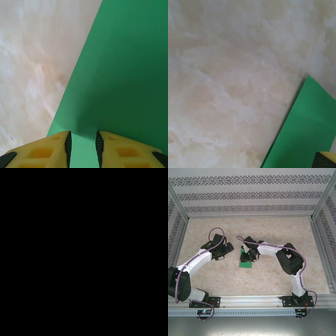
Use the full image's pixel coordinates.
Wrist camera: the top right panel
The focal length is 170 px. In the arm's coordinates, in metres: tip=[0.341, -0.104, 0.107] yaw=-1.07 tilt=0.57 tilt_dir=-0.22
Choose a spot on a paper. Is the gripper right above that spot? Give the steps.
Paper: pixel (304, 134)
Where the gripper would land: (193, 125)
Offset right in the image ≈ 0.152 m
Offset up in the image ≈ -0.023 m
Image right, in the arm's axes = (cos(yaw), sin(yaw)) = (cos(-1.07), sin(-1.07)) = (0.480, -0.877)
Image up, in the arm's axes = (-sin(yaw), cos(yaw)) = (0.877, 0.480)
Move = offset right · image right + offset up · image up = 0.152 · (0.480, -0.877) + (-0.023) · (0.877, 0.480) = (0.053, -0.144) m
New position = tip + move = (0.341, -0.104) + (0.053, -0.144) = (0.394, -0.248) m
Length of the move = √(0.053² + (-0.144)²) = 0.153 m
Lined up (within 0.02 m)? 0.153 ≥ 0.02, so no
